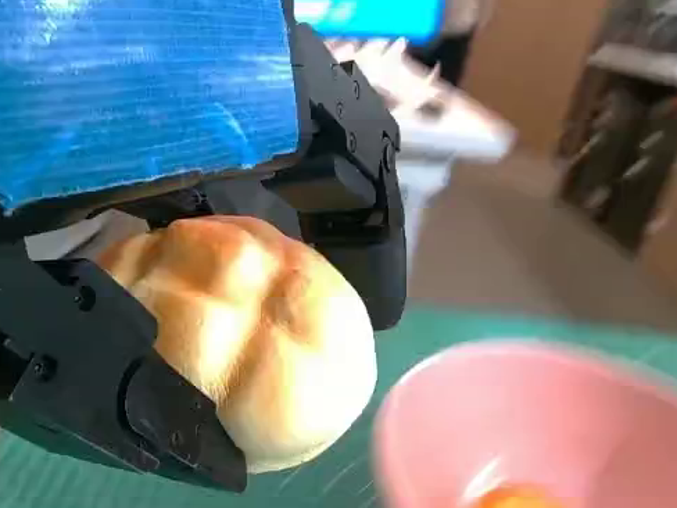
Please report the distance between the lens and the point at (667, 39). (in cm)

279.9 cm

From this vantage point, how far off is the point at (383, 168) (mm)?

146 mm

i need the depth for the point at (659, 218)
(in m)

2.454 m

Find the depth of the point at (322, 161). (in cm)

12.8 cm

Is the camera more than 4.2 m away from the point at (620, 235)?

No

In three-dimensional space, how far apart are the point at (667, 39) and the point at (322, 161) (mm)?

3298 mm

